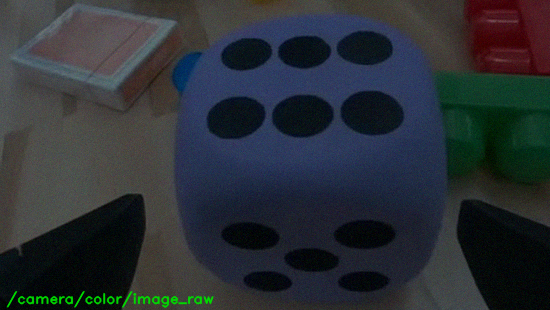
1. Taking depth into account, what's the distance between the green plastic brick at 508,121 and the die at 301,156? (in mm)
A string stretched from the green plastic brick at 508,121 to the die at 301,156 would measure 121 mm.
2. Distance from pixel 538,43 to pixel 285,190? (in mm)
Measured point to point, pixel 285,190 and pixel 538,43 are 165 mm apart.
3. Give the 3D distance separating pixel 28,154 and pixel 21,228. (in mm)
Between pixel 28,154 and pixel 21,228, the distance is 50 mm.
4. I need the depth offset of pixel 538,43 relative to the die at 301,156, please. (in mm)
The camera's distance to pixel 538,43 is greater than its distance to the die at 301,156 by 95 mm.
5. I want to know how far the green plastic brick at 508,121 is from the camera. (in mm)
Along the camera's viewing axis, the green plastic brick at 508,121 is 184 mm out.
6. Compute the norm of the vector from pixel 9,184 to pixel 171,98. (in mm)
Taking depth into account, pixel 9,184 and pixel 171,98 are 97 mm apart.
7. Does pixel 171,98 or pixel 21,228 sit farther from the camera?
Between pixel 171,98 and pixel 21,228, the object deeper in the scene is pixel 171,98.
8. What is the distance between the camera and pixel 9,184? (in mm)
The camera depth at pixel 9,184 is 223 mm.
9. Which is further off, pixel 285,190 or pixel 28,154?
Between pixel 285,190 and pixel 28,154, the one lying at greater depth is pixel 28,154.
